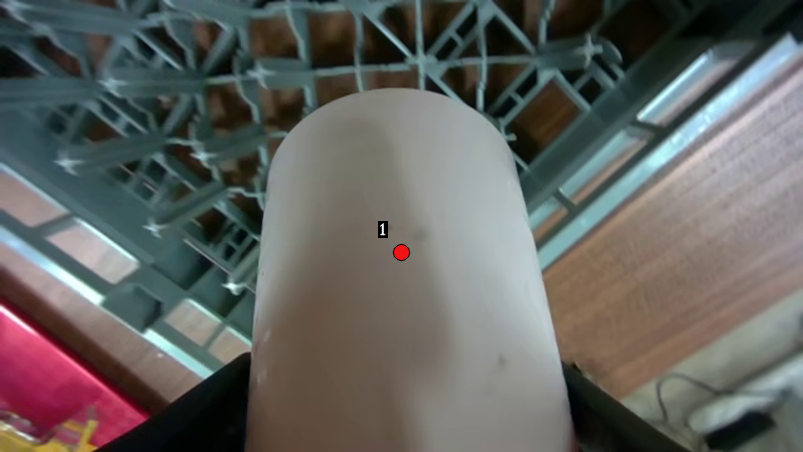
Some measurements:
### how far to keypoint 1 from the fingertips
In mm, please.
37 mm.

